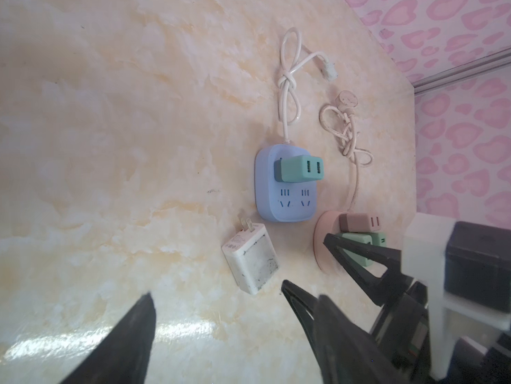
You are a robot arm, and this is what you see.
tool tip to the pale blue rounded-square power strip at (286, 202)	0.224 metres
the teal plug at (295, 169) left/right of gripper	right
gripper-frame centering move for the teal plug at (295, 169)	right 0.071 metres and down 0.027 metres
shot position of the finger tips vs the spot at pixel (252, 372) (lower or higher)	higher
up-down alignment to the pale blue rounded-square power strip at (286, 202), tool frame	down 0.081 metres
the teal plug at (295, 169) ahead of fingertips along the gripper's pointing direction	0.180 metres
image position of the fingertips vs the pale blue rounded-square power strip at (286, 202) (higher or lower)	lower
